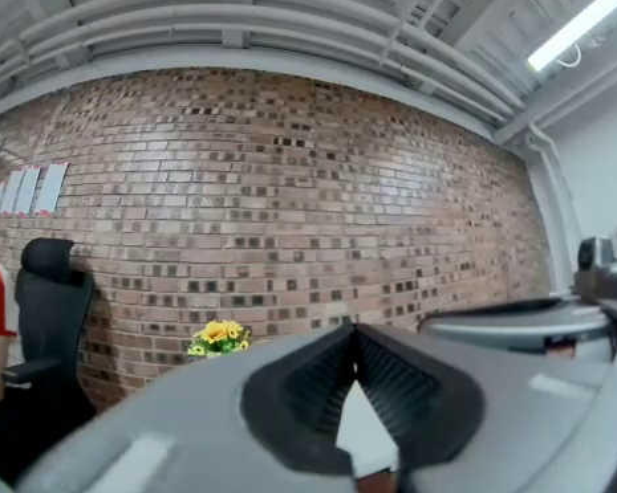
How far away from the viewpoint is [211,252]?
2.501 ft

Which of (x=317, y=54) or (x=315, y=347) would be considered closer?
(x=315, y=347)

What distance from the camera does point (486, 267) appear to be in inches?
38.79

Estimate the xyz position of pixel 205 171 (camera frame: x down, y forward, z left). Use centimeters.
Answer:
(-31.6, 80.5, 45.9)

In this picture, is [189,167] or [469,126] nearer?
[189,167]

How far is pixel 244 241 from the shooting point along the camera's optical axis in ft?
2.60

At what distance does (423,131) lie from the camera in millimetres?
1082

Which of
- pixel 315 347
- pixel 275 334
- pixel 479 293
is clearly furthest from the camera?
pixel 479 293

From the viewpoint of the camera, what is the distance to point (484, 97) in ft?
3.13

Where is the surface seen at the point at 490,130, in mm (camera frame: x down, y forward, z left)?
(-1158, 1313, -1808)

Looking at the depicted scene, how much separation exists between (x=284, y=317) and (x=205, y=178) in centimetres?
66.4

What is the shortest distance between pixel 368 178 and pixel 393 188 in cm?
15.1

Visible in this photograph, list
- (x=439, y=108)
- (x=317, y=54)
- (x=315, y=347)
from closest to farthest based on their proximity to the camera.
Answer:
(x=315, y=347)
(x=317, y=54)
(x=439, y=108)

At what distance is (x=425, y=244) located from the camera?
3.045 ft

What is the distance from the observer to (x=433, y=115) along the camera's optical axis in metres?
1.14

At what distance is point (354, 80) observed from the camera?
104.8 cm

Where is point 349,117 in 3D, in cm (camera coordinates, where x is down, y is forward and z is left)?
(-73.8, 98.4, -21.8)

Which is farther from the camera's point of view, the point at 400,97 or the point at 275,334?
the point at 400,97

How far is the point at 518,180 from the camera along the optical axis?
4.167ft

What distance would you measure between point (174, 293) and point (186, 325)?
0.417ft

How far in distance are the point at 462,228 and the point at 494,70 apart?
5.325ft

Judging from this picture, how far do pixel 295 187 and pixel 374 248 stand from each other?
0.45m

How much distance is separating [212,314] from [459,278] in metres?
1.22
